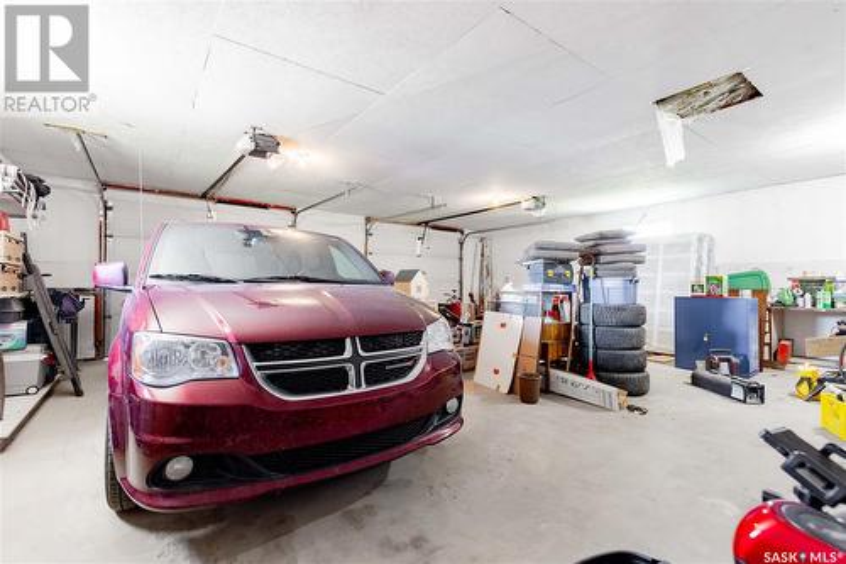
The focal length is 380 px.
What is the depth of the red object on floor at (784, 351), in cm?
517.2
